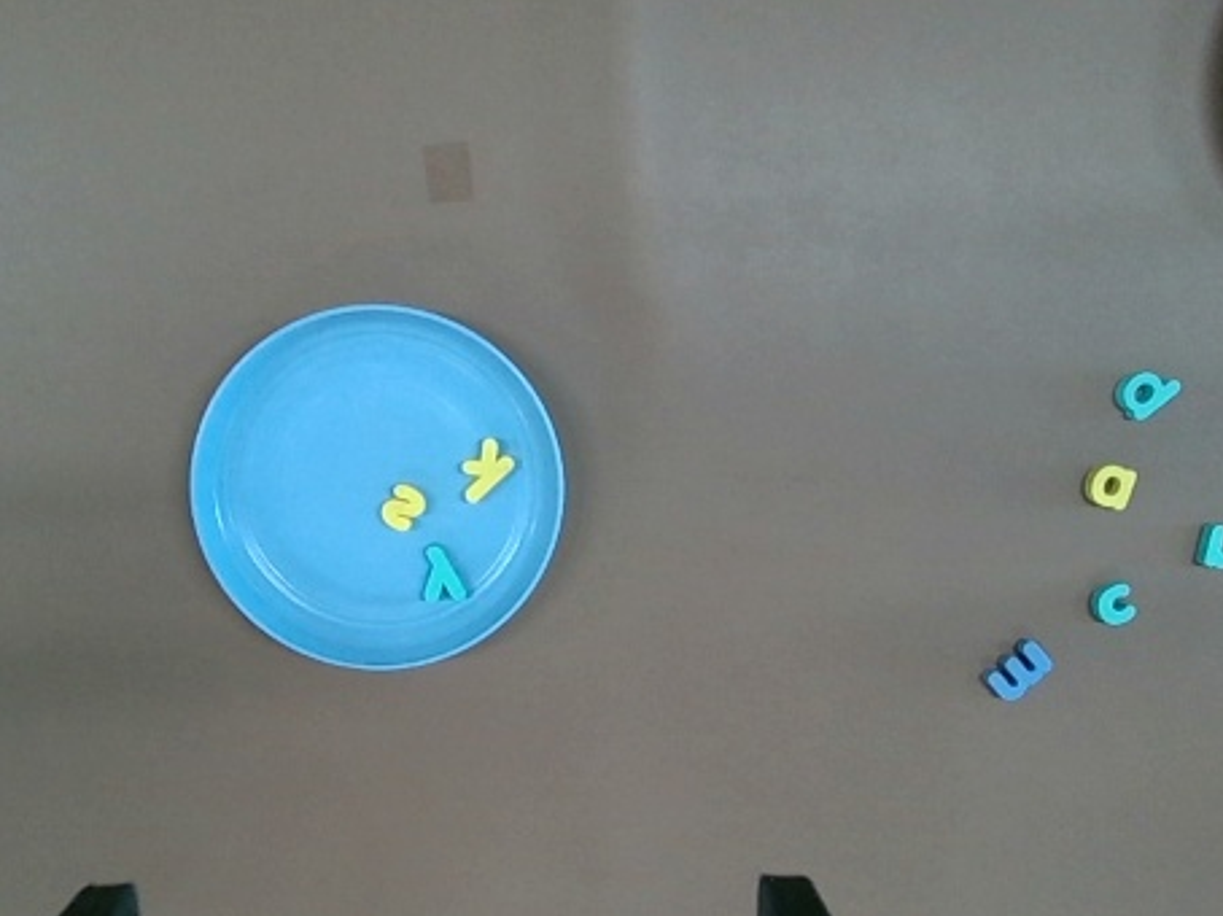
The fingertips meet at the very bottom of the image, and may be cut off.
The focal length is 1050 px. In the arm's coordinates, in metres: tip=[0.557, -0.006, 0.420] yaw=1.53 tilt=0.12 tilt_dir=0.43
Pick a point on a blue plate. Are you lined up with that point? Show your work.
Blue plate: at (365, 400)
Going straight down, the gripper lands at: (459, 470)
Error right in the picture: about -0.050 m
Error up in the picture: about 0.040 m
Picture right, in the arm's axes = (cos(yaw), sin(yaw)) = (cos(1.53), sin(1.53)) = (0.041, 0.999)
Picture up, in the arm's axes = (-sin(yaw), cos(yaw)) = (-0.999, 0.041)
Move = error right * picture right + error up * picture up = -0.050 * (0.041, 0.999) + 0.040 * (-0.999, 0.041) = (-0.042, -0.048) m
New position = tip + move = (0.557, -0.006) + (-0.042, -0.048) = (0.515, -0.054) m
Distance to move = sqrt((-0.042)^2 + (-0.048)^2) = 0.064 m
Lined up (within 0.02 m)? 0.064 >= 0.02, so no
